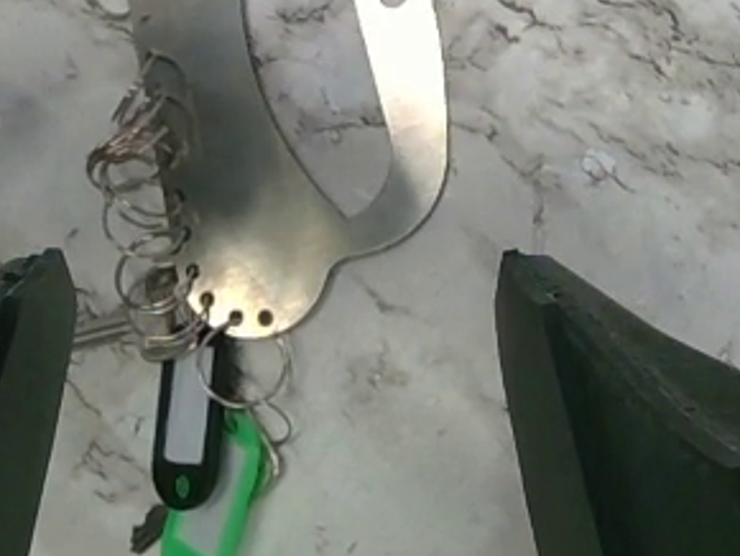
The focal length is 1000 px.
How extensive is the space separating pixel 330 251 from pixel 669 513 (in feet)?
0.582

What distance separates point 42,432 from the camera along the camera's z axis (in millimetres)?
138

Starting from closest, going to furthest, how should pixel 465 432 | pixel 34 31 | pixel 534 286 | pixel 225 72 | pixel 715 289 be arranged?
1. pixel 534 286
2. pixel 715 289
3. pixel 465 432
4. pixel 225 72
5. pixel 34 31

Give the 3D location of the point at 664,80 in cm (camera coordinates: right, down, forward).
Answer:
(6.6, -4.5, 22.4)

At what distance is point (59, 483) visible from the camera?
0.287 metres

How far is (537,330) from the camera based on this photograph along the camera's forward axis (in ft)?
0.427

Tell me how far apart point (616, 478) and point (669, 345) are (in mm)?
17

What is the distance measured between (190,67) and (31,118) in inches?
2.23

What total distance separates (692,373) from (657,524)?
0.69 inches

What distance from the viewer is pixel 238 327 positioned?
0.263 m

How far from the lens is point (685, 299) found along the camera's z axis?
0.736 ft

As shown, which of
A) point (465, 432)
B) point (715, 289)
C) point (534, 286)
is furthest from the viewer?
point (465, 432)

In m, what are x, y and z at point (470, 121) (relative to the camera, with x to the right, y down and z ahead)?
(0.024, -0.038, 0.241)

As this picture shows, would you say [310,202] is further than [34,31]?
No

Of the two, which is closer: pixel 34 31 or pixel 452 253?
pixel 452 253

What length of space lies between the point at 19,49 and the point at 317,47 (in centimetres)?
10.0

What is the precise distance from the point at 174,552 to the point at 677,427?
20.7 centimetres

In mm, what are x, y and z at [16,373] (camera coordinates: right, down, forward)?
(-44, 12, 126)

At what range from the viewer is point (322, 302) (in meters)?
0.256

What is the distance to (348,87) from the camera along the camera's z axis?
0.827 feet

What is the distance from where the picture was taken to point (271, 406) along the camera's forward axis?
0.858ft

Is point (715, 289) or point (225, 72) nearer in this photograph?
point (715, 289)

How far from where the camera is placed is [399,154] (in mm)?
247
